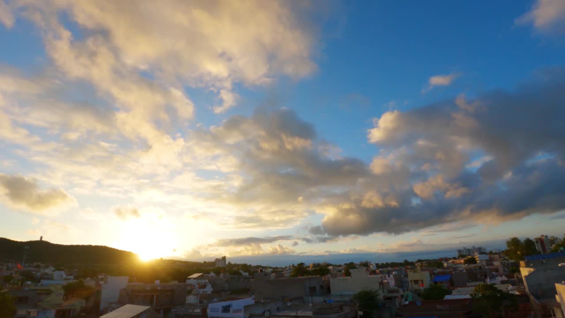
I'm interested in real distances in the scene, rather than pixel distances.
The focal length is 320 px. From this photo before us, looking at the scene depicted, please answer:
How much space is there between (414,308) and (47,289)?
201 feet

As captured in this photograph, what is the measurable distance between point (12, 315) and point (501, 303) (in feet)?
178

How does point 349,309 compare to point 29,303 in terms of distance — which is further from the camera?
point 29,303

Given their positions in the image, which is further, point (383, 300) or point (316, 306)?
point (383, 300)

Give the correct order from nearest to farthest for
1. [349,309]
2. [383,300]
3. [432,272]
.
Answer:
[349,309]
[383,300]
[432,272]

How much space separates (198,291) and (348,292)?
109ft

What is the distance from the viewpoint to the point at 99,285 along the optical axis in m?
61.6

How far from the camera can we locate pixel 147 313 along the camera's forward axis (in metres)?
35.1

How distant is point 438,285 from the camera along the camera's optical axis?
49.4m

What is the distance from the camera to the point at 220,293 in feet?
231

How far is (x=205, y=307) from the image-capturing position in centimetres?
3834

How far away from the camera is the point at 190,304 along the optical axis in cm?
4531

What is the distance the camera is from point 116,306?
54.8 m

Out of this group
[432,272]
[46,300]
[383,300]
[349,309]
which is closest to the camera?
[349,309]

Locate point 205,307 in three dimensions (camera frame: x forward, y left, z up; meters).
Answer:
(37.72, 8.97, -17.29)

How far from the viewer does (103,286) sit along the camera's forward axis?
5772 centimetres

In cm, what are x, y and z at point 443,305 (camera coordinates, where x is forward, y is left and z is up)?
(3803, -1894, -1718)

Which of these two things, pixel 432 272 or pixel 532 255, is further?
pixel 432 272

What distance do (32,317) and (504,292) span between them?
63298mm

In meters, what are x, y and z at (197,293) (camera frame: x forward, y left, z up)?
(66.56, 17.46, -27.53)

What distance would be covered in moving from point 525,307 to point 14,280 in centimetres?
9396

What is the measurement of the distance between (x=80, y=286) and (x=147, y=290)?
1997 centimetres

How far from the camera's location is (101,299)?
188 feet
